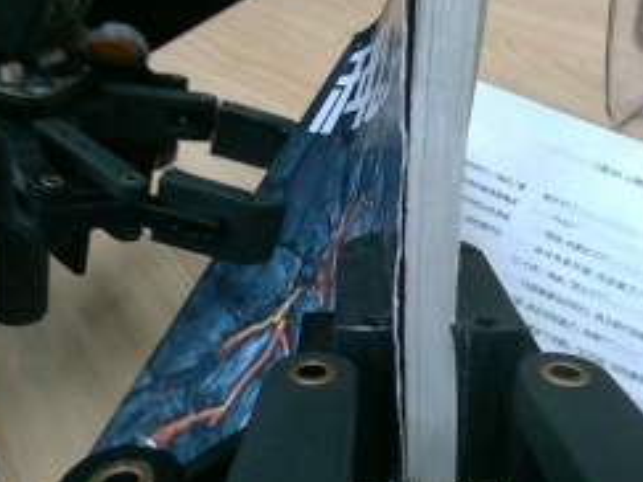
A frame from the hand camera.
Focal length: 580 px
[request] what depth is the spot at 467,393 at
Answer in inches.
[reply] 3.0 in.
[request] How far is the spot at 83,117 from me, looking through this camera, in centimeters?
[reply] It's roughly 21.9 cm from the lens.
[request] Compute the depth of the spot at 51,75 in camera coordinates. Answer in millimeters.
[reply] Looks like 207 mm.
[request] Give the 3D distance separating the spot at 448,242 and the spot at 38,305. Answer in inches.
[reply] 9.3 in
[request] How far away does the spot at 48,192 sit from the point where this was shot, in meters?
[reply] It's about 0.163 m away.
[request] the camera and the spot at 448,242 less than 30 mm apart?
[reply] no
